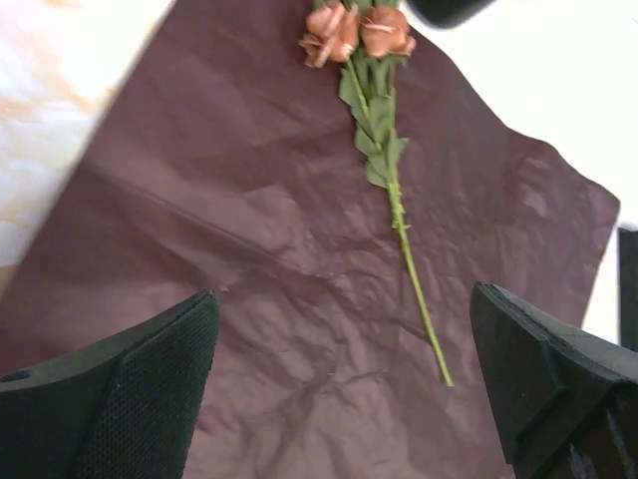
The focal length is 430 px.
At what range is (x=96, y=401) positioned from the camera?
0.255ft

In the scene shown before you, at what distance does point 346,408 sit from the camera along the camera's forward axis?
342 millimetres

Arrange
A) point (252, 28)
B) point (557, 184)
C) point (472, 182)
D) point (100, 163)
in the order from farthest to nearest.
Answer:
point (557, 184) > point (472, 182) > point (252, 28) > point (100, 163)

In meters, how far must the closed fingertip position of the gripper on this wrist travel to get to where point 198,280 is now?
0.167

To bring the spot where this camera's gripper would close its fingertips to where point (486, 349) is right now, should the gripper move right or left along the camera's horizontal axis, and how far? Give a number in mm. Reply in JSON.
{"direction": "right", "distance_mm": 41}

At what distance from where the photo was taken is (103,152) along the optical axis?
0.270 m

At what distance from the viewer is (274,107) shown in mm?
332

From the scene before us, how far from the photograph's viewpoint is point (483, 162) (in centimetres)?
45.3

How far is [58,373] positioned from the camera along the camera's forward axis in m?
0.079

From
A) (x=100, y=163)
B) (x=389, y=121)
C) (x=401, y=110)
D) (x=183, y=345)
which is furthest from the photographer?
(x=401, y=110)

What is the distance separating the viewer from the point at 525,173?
47.5 cm

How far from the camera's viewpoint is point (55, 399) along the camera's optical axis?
0.220ft

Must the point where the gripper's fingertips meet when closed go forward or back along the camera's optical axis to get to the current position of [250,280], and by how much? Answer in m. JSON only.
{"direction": "forward", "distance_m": 0.159}

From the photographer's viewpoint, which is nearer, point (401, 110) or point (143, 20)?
point (143, 20)

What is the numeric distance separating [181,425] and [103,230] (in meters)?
0.182

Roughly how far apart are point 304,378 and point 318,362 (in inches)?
0.63

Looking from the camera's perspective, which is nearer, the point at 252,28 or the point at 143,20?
the point at 143,20

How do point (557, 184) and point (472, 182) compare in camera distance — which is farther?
point (557, 184)

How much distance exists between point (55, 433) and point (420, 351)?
35.4cm

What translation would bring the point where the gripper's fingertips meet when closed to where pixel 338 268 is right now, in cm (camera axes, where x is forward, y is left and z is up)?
(20.0, -0.5, -0.4)

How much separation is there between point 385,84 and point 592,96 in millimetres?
418

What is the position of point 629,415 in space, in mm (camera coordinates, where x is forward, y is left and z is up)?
(63, -49, -28)

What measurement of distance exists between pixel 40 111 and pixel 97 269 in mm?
96

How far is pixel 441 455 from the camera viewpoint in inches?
15.36

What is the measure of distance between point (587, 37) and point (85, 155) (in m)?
0.678

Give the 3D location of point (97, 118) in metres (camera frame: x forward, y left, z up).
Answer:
(0.271, 0.135, 0.074)

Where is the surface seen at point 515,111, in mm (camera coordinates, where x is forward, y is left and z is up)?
(494, -234, 152)
